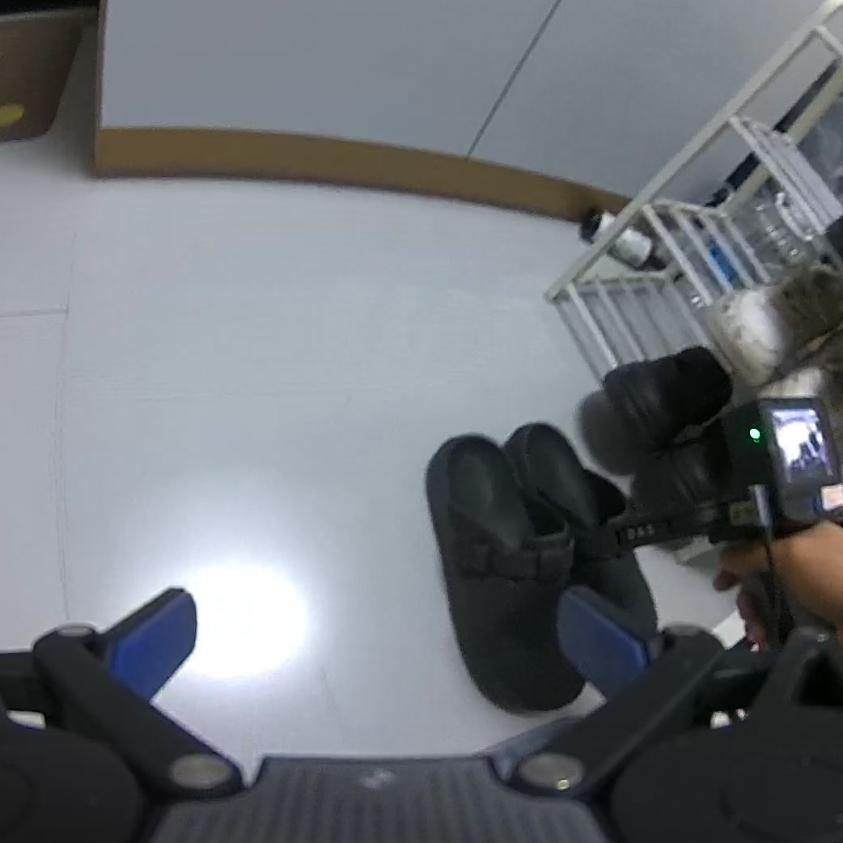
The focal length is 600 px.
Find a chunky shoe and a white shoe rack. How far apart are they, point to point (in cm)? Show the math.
Chunky shoe: at (505, 552), depth ≈ 52.9 cm
White shoe rack: at (626, 315), depth ≈ 85.9 cm
Difference across the image ≈ 41.1 cm
Depth difference = 85.9 − 52.9 = 33.0 cm
Straight-line distance = √(difference across the image² + depth difference²) = √(41.1² + 33.0²) = 52.7 cm
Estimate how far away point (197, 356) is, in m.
0.60
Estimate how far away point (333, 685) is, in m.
0.52
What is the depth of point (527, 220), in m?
0.89
